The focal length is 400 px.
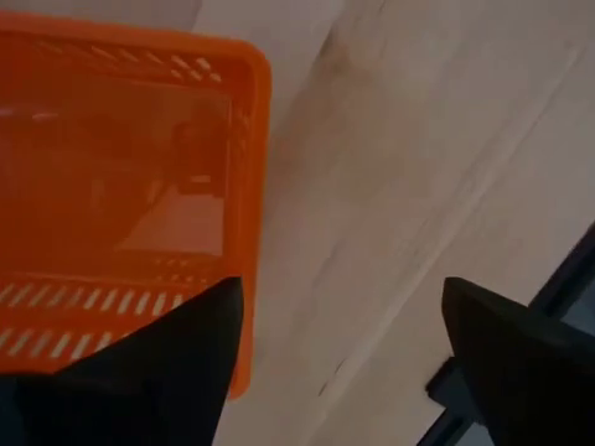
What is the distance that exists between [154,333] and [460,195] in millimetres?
152

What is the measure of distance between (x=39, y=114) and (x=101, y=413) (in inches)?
6.09

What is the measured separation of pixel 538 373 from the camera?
0.067m

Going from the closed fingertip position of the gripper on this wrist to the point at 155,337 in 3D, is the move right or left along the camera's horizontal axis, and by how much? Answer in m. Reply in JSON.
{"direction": "left", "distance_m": 0.039}

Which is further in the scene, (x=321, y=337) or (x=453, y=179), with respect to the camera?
(x=321, y=337)

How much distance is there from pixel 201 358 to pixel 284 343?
0.134m

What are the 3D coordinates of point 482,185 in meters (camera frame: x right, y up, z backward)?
(0.085, 0.017, -0.180)

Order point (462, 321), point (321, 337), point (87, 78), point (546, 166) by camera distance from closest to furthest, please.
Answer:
1. point (462, 321)
2. point (87, 78)
3. point (546, 166)
4. point (321, 337)

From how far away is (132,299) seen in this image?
7.11 inches

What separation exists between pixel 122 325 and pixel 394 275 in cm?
12.4

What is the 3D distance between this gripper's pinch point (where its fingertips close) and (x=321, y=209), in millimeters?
77

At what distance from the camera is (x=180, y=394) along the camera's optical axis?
0.219ft

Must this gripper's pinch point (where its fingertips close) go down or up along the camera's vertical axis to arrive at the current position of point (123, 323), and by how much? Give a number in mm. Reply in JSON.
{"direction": "down", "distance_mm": 22}

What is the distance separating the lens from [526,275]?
197 millimetres

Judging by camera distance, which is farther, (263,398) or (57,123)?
(263,398)

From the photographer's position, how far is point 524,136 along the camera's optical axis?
0.566ft

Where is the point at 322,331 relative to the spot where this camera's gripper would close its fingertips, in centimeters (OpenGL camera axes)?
(-0.1, -3.5, -9.4)

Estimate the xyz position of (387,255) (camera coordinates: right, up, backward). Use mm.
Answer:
(43, -16, -190)

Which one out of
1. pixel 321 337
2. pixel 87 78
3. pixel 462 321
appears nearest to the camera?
pixel 462 321

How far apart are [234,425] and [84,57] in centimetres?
19.1

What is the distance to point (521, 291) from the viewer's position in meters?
0.200

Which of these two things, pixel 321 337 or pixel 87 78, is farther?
pixel 321 337

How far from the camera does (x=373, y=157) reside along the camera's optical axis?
0.174m

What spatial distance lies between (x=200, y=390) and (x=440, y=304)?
155 mm

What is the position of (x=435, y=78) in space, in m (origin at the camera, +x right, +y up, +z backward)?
(0.057, 0.059, -0.163)

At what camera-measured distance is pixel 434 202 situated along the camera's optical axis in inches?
7.15

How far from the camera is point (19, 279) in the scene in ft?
0.598
